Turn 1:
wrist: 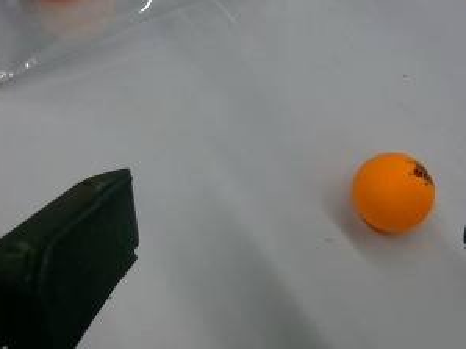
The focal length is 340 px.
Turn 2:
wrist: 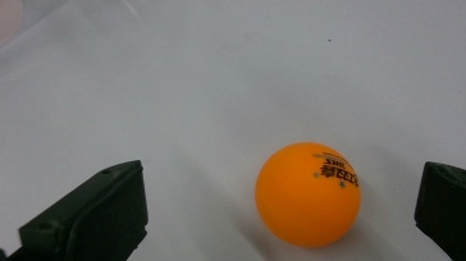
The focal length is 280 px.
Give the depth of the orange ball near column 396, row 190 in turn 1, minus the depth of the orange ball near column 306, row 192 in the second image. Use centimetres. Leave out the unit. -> 6.4
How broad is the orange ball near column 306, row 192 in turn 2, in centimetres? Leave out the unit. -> 3.8
